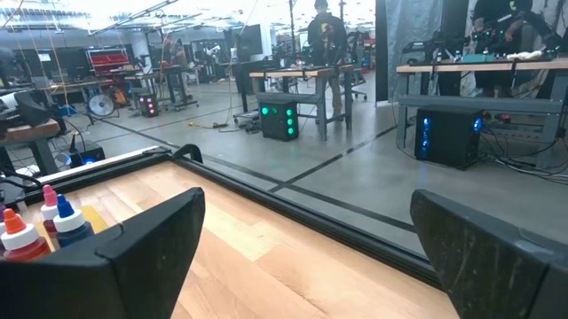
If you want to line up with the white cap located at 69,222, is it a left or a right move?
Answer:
Relative to the gripper, the white cap located at 69,222 is on the left.
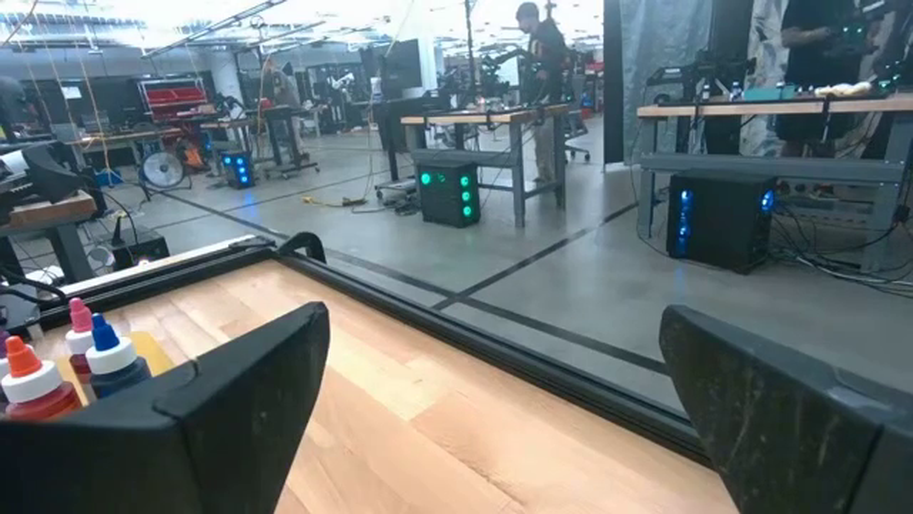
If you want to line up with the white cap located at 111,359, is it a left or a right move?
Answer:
Relative to the gripper, the white cap located at 111,359 is on the left.
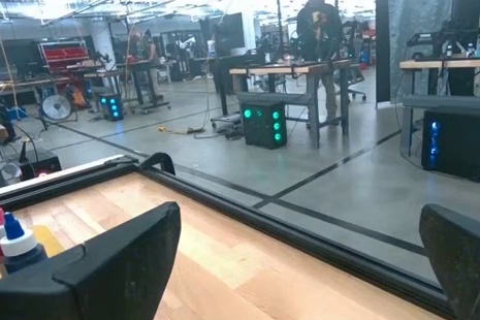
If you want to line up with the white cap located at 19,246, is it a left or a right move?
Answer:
Relative to the gripper, the white cap located at 19,246 is on the left.
